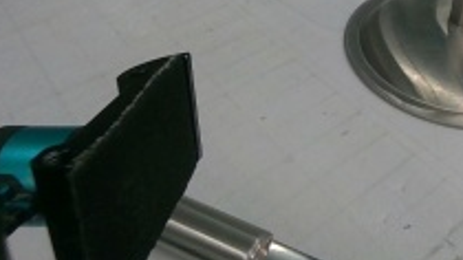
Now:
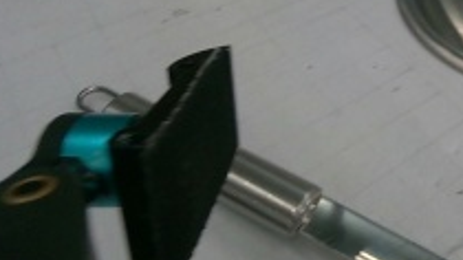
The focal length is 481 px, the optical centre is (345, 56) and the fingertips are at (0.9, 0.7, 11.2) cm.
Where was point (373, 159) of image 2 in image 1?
[324, 202]
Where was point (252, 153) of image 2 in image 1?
[205, 204]
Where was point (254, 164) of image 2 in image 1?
[206, 214]
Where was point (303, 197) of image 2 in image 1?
[253, 242]
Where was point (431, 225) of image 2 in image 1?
out of view
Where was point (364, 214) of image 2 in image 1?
[315, 256]
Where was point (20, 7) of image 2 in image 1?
out of view
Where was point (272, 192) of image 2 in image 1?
[223, 241]
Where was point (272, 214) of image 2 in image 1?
out of view
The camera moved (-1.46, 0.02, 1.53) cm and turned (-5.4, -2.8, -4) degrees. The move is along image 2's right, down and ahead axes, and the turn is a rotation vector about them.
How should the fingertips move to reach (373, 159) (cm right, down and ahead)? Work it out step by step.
Same point in image 1: (324, 202)
Lens distortion: small
Corrected for the turn = (324, 202) rotated by (5.4, 2.8, 4) degrees = (339, 153)
Disparity in x = 339 - 373 = -34 px
Pixels from centre = 339 - 345 = -6 px
Depth = (focal length × move right - pixels from centre × move ahead) / disparity = (481 × (-1.46) - (-6) × 1.53) / (-34) = (-702.26 - (-9.18)) / (-34) = -693.08 / (-34) = 20.4 cm
Right of the camera = (x - centre x) × depth / focal length = (373 - 345) × 20.4 / 481 = 1.2 cm
Down from the camera = (y - centre y) × depth / focal length = (159 - 56) × 20.4 / 481 = 4.4 cm
From the fingertips = (right, down, depth) - fingertips = (1.2, 4.4, 20.4) - (0.9, 0.7, 11.2) = (0.3, 3.7, 9.2) cm
Would the fingertips close on that exact spot? no
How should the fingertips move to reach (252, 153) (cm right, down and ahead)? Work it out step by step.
Same point in image 1: (205, 204)
Lens distortion: small
Corrected for the turn = (205, 204) rotated by (5.4, 2.8, 4) degrees = (225, 145)
Disparity in x = 225 - 252 = -27 px
Pixels from centre = 225 - 345 = -120 px
Depth = (focal length × move right - pixels from centre × move ahead) / disparity = (481 × (-1.46) - (-120) × 1.53) / (-27) = (-702.26 - (-183.6)) / (-27) = -518.66 / (-27) = 19.2 cm
Right of the camera = (x - centre x) × depth / focal length = (252 - 345) × 19.2 / 481 = -3.7 cm
Down from the camera = (y - centre y) × depth / focal length = (153 - 56) × 19.2 / 481 = 3.9 cm
From the fingertips = (right, down, depth) - fingertips = (-3.7, 3.9, 19.2) - (0.9, 0.7, 11.2) = (-4.6, 3.2, 8.0) cm
Would the fingertips close on that exact spot? no
